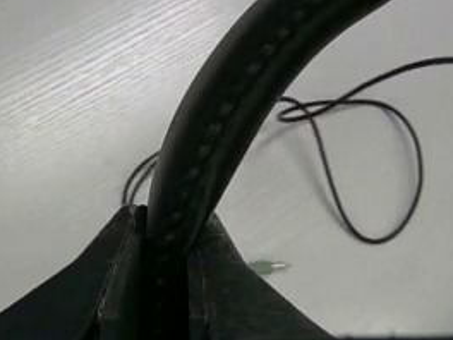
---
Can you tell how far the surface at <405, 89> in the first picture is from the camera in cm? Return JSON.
{"result_cm": 51.0}
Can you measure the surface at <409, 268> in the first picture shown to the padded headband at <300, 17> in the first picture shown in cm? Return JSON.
{"result_cm": 39.2}
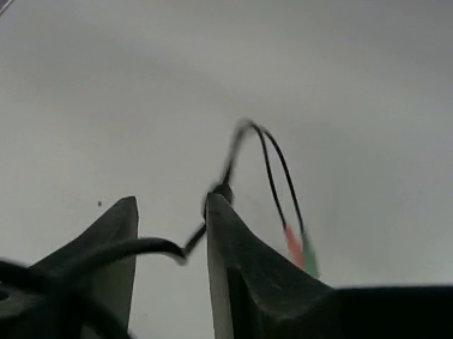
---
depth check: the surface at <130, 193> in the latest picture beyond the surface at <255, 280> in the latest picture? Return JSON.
{"result": true}
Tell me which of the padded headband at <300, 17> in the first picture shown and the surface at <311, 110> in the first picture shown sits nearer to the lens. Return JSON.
{"result": "padded headband at <300, 17> in the first picture shown"}
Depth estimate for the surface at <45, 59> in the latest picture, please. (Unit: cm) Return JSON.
{"result_cm": 53.5}
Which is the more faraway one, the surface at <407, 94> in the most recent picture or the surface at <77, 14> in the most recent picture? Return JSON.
{"result": "surface at <77, 14> in the most recent picture"}
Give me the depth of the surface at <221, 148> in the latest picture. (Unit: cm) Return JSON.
{"result_cm": 40.4}
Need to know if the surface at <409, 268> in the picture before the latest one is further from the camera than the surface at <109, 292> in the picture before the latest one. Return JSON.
{"result": true}
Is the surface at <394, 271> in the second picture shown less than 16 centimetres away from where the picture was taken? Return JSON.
{"result": false}
